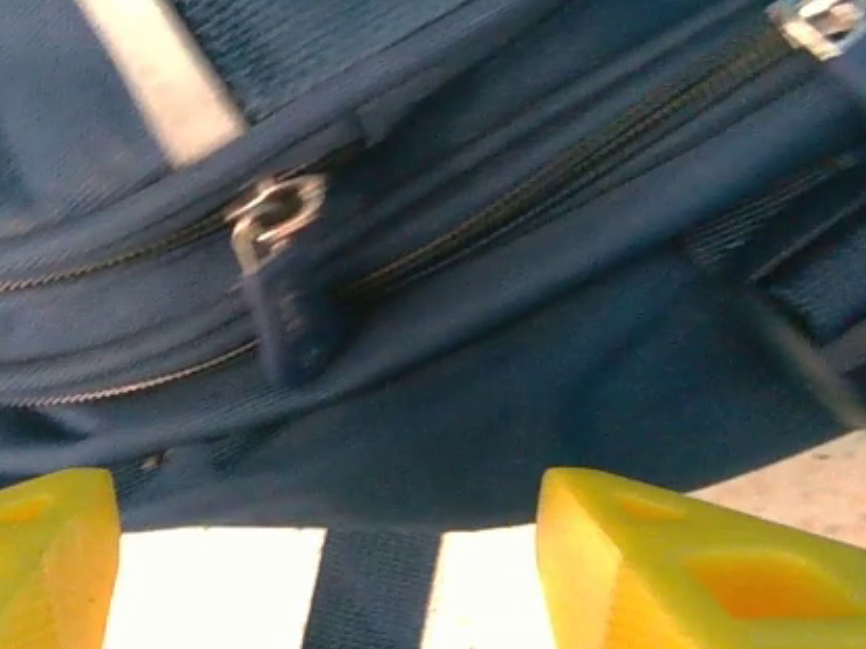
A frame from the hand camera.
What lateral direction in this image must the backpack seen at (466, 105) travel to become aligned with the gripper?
left
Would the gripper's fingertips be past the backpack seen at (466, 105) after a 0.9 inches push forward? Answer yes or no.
no
